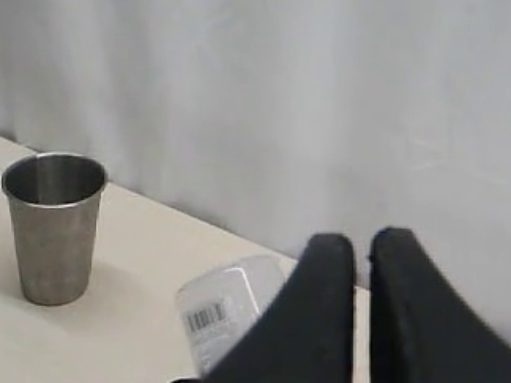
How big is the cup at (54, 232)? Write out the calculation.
True size ≈ 14.3 cm
Endpoints: (54, 153), (54, 304)
Size in pixels = 304 - 153 = 151 px
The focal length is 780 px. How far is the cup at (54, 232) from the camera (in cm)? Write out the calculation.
Depth = focal length * true size / size in pixels = 780 * 14.3 / 151 = 73.9 cm
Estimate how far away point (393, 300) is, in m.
0.092
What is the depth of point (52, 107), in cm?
92.9
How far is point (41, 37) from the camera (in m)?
0.893
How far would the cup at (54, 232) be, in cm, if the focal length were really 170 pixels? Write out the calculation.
Depth = focal length * true size / size in pixels = 170 * 14.3 / 151 = 16.1 cm
